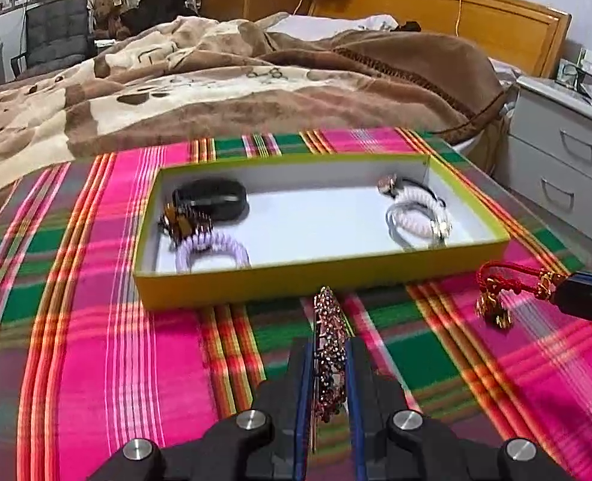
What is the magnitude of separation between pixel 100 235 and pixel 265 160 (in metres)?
0.171

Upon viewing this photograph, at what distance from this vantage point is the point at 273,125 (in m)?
0.684

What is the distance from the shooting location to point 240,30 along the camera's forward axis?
1264mm

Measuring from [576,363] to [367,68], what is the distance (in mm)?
985

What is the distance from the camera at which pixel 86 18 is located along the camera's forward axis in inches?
70.32

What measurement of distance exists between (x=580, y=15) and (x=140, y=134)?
4.682ft

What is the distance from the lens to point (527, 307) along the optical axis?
0.809 feet

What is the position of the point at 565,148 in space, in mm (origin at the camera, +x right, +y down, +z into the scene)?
(675, -244, 733)

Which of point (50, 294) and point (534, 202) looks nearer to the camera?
point (50, 294)

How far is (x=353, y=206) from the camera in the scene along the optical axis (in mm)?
346

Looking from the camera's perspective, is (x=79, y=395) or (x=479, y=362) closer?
(x=79, y=395)

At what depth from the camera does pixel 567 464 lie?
142mm

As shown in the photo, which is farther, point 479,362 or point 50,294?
point 50,294

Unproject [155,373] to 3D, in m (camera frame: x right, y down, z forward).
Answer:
(-0.085, 0.077, 0.198)

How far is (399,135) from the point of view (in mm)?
504

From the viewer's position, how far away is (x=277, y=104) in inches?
29.63

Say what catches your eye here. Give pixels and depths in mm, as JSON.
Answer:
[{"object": "white floor", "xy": [315, 228], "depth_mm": 316}]

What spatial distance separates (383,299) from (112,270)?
0.681 ft
